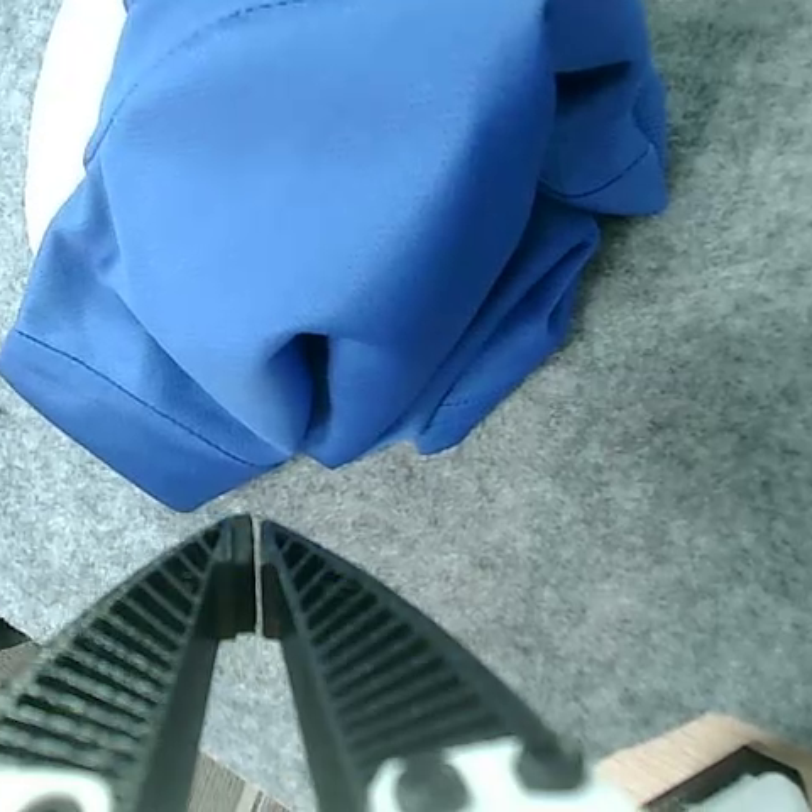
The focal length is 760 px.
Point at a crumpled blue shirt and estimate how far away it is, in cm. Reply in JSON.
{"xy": [334, 222], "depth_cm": 13.9}
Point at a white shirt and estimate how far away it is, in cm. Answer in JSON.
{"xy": [71, 119], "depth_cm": 20.7}
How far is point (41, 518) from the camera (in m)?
0.303
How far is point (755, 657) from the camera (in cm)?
19.6
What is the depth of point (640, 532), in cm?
21.0
